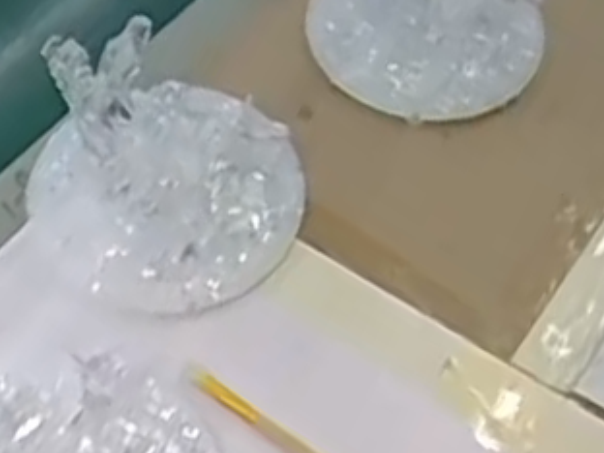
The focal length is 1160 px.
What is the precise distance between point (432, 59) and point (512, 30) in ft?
0.180

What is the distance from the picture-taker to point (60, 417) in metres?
0.506

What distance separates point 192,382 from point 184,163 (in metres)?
0.109

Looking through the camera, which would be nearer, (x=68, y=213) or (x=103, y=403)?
(x=103, y=403)

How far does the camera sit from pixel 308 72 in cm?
63.4

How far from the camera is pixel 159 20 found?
0.693 m

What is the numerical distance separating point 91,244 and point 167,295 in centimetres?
4.7

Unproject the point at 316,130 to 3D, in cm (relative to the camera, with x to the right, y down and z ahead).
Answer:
(0.8, -5.0, 60.8)

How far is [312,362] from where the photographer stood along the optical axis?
530 millimetres

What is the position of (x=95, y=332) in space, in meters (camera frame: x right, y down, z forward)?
(-0.094, 0.048, 0.546)

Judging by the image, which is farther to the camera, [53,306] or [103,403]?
[53,306]

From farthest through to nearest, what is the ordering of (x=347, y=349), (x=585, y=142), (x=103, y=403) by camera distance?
(x=585, y=142)
(x=347, y=349)
(x=103, y=403)

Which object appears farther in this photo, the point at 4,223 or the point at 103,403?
the point at 4,223

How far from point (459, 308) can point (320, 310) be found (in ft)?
0.217

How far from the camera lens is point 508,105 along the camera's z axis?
2.015 ft

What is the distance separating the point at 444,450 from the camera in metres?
0.514

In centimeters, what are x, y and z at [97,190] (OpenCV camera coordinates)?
(-9.9, -1.8, 57.1)

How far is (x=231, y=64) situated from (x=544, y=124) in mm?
177

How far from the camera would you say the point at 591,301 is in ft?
1.795

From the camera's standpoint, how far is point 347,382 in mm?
526

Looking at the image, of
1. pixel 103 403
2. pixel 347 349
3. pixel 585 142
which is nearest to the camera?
pixel 103 403

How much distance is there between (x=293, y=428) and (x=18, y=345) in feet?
0.434

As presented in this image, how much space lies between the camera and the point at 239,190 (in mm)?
562
